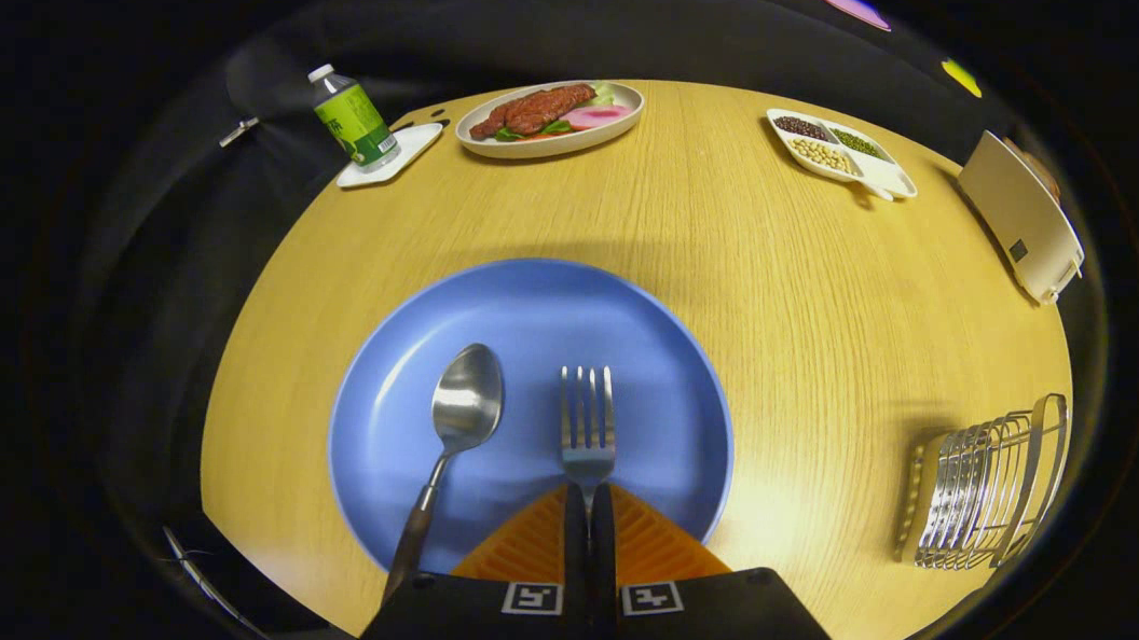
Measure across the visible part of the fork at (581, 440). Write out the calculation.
Physical span ≈ 2.4 cm
Edges: (561, 441), (613, 440)
Apparent span = √((613 − 561)² + (441 − 440)²) = 52 px
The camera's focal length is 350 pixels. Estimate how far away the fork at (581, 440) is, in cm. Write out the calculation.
Depth = focal length × physical span / apparent span = 350 × 2.4 / 52 = 16.2 cm
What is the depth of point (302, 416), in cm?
19.7
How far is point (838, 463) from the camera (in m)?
0.15
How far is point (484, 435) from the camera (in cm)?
16.7
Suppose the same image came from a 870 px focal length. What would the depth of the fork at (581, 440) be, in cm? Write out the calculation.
Depth = focal length × physical span / apparent span = 870 × 2.4 / 52 = 40.2 cm
